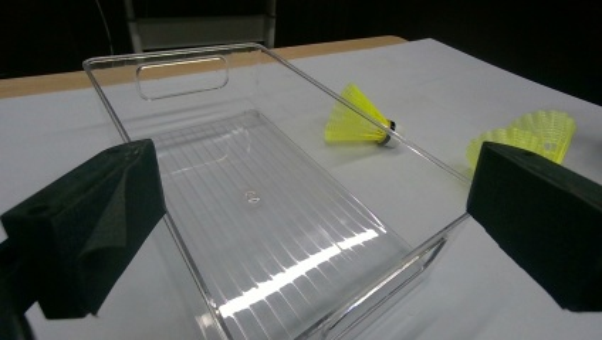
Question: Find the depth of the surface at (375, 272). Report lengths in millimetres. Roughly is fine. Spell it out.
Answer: two hundred thirteen millimetres

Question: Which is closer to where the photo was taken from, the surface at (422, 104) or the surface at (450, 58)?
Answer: the surface at (422, 104)

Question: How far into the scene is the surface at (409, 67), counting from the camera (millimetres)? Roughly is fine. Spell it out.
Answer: five hundred fifty millimetres

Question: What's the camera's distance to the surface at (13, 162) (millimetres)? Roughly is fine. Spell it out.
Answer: two hundred forty-seven millimetres

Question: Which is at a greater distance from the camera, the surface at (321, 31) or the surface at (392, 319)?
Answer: the surface at (321, 31)

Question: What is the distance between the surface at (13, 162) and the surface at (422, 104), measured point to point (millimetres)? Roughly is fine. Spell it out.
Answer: four hundred fifty-six millimetres

